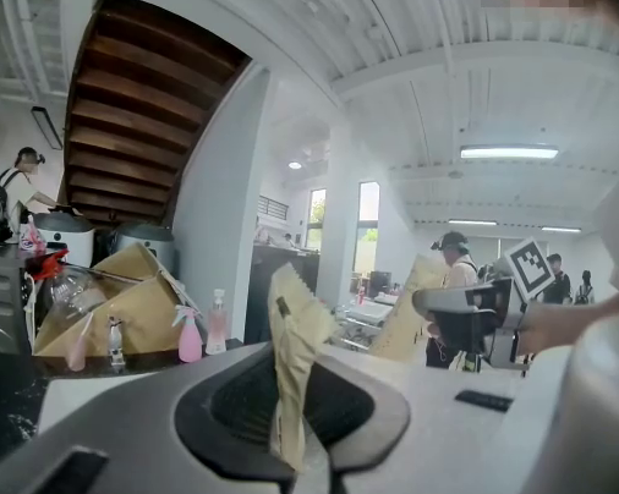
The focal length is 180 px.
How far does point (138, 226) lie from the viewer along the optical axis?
114.4 cm

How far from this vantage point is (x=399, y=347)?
24.7cm

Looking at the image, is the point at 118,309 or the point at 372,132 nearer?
the point at 118,309

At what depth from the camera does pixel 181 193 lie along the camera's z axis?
211.2 centimetres

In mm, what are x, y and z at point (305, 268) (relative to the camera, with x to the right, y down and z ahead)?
(-38, 198, 1698)

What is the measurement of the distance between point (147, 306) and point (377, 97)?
2.473 metres

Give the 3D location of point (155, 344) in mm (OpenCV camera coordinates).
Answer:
(-561, 362, 494)

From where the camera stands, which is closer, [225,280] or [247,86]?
[225,280]

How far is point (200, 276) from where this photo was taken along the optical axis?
136.6 centimetres

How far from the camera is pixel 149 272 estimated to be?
0.840m

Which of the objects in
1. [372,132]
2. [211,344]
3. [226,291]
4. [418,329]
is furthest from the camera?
[372,132]

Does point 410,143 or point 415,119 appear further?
point 410,143

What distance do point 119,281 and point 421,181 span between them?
3.888 metres

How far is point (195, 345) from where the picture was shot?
538 mm

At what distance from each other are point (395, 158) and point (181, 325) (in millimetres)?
3357

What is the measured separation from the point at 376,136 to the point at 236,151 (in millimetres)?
1983

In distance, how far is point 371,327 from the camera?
1.390 metres

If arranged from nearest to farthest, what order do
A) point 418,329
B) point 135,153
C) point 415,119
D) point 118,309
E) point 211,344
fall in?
1. point 418,329
2. point 118,309
3. point 211,344
4. point 135,153
5. point 415,119

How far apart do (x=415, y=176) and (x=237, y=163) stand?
289.0 centimetres

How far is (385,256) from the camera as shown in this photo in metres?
5.468

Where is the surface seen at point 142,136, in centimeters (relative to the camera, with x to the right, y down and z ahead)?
(-153.7, -108.8, 119.1)

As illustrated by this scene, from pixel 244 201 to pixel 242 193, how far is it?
0.196ft

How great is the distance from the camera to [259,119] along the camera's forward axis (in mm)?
1089
